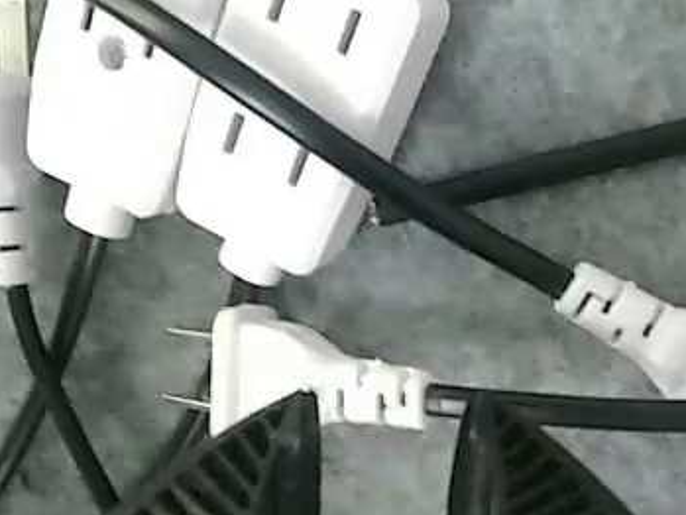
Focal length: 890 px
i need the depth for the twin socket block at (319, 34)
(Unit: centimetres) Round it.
around 14 cm
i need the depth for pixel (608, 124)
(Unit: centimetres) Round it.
around 15 cm
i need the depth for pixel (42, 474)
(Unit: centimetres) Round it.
around 21 cm
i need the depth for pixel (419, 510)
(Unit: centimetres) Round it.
around 18 cm
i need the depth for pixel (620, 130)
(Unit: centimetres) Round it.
around 15 cm
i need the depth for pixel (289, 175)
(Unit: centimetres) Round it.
around 15 cm
